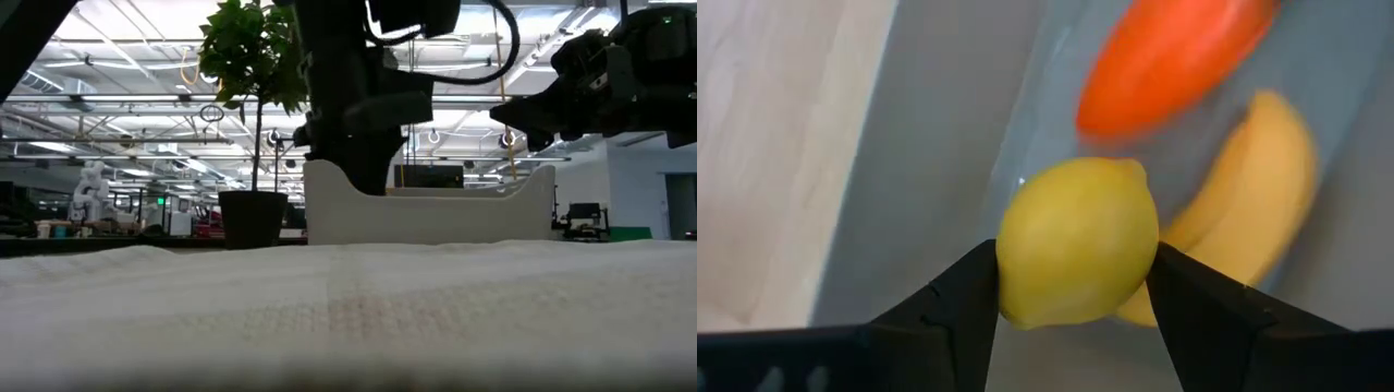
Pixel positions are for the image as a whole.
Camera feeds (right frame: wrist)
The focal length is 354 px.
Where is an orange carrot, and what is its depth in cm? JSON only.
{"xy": [1171, 60], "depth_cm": 10.3}
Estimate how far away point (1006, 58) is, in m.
0.144
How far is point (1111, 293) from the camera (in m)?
0.080
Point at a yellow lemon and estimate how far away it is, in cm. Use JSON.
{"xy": [1076, 242], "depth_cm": 7.3}
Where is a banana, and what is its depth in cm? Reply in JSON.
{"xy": [1243, 185], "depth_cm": 10.5}
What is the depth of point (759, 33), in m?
0.166
